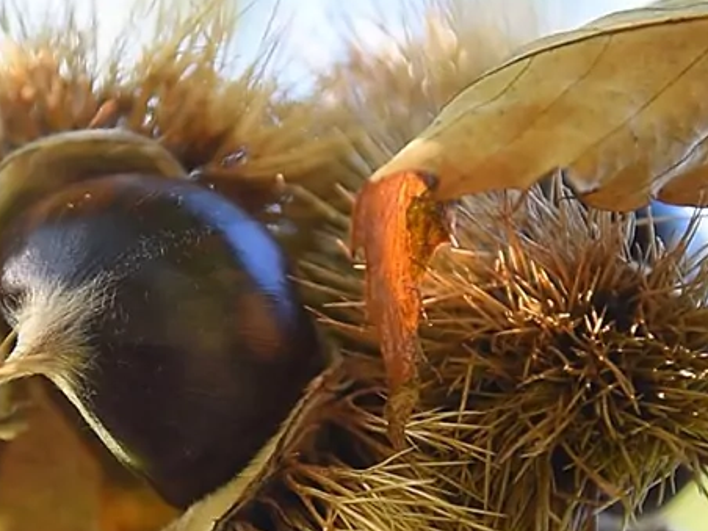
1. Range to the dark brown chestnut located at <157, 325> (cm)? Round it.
15 cm
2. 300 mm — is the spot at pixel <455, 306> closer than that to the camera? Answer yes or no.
yes
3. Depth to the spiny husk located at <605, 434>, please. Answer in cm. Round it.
15 cm
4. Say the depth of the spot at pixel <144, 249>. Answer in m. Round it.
0.15 m
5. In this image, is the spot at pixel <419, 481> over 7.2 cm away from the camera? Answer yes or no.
yes
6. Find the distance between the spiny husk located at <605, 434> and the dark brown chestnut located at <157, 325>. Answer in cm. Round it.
4 cm
